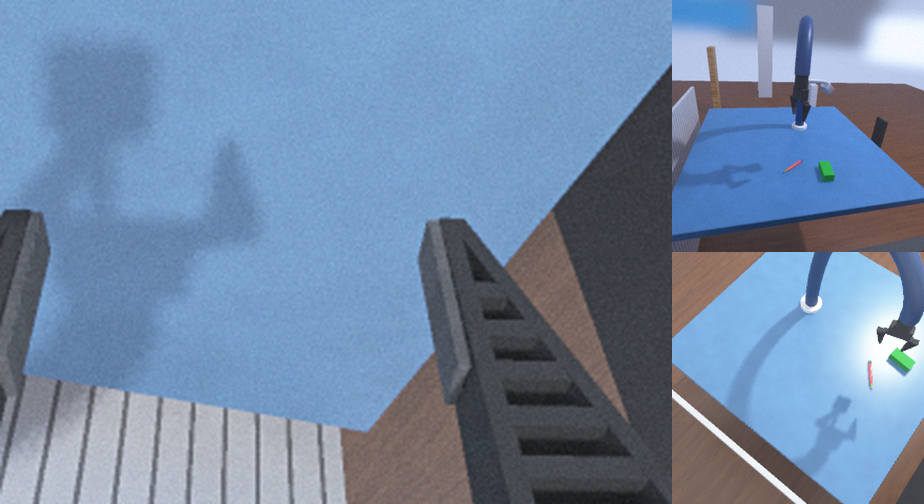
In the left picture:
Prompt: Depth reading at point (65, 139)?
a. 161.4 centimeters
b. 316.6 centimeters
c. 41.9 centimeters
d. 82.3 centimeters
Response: c. 41.9 centimeters

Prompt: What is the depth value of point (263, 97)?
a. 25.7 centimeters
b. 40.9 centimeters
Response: b. 40.9 centimeters

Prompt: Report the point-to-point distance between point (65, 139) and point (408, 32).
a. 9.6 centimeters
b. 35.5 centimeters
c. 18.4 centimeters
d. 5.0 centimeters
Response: c. 18.4 centimeters

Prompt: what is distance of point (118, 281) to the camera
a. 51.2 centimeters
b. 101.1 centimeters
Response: a. 51.2 centimeters

